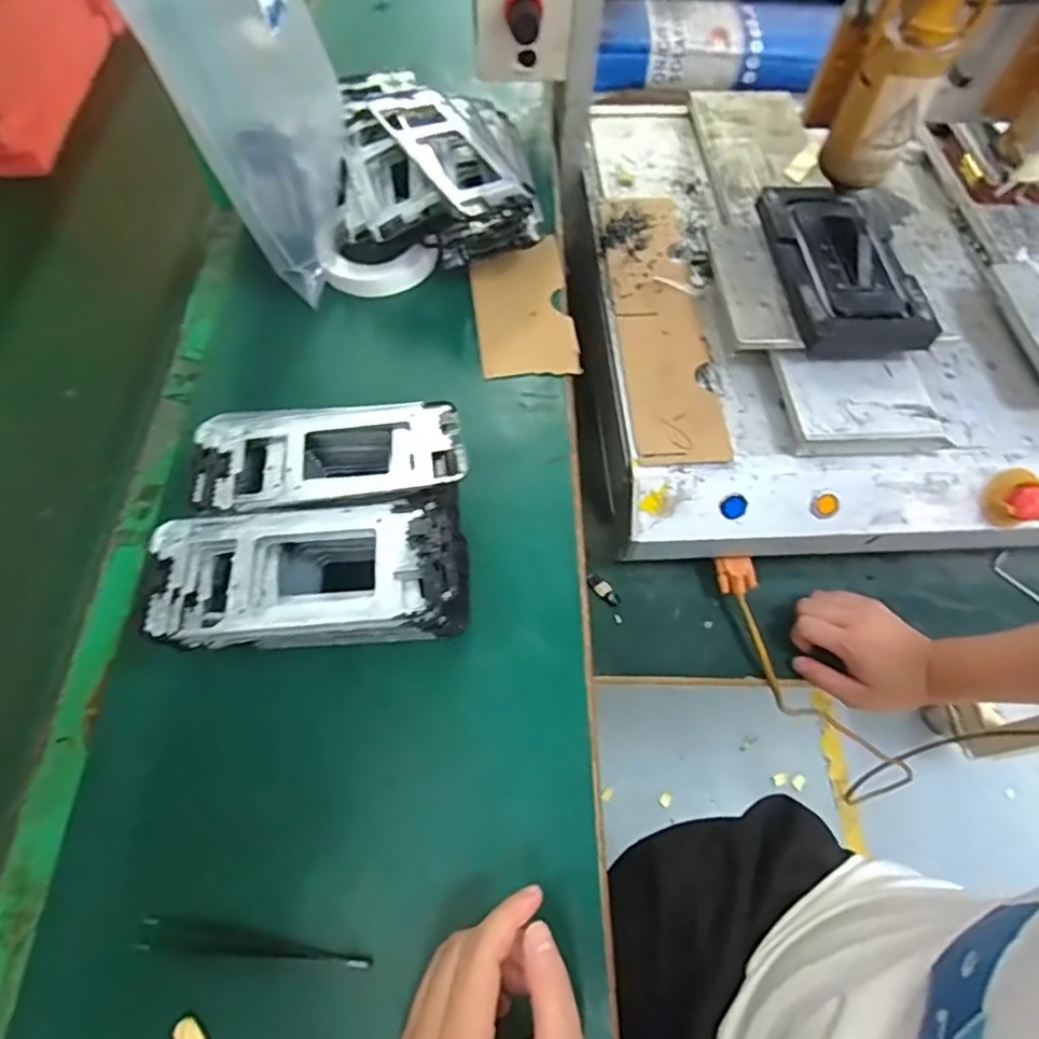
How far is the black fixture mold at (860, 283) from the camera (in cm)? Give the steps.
Edge pixels: (811, 187), (877, 358)
Actual span ≈ 16.8 cm
Span in the image = √((877 − 811)² + (358 − 187)²) = 183 px
Focal length ≈ 620 px
Depth = focal length × actual span / span in the image = 620 × 16.8 / 183 = 56.9 cm
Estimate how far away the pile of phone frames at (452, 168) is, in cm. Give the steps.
Edge pixels: (337, 223), (543, 223)
Actual span ≈ 18.3 cm
Span in the image = 543 − 337 = 206 px
Depth = focal length × actual span / span in the image = 620 × 18.3 / 206 = 55.1 cm
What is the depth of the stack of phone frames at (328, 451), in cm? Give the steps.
Edge pixels: (194, 469), (466, 452)
Actual span ≈ 19.0 cm
Span in the image = √((466 − 194)² + (469 − 452)²) = 273 px
Depth = focal length × actual span / span in the image = 620 × 19.0 / 273 = 43.2 cm
